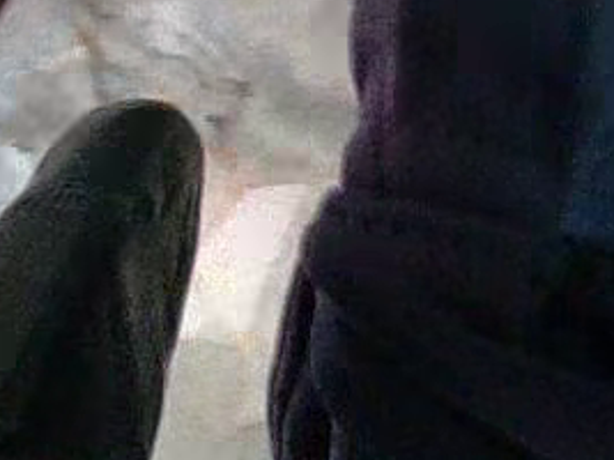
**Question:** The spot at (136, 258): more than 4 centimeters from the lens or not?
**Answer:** Yes

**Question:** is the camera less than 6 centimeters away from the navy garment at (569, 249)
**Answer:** No

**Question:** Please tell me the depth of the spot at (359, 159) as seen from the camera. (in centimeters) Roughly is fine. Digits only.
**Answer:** 9

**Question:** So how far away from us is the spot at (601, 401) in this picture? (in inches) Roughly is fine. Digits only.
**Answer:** 3

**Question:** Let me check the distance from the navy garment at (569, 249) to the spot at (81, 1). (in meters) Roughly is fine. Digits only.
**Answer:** 1.23

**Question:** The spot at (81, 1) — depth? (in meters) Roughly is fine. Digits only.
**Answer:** 1.23

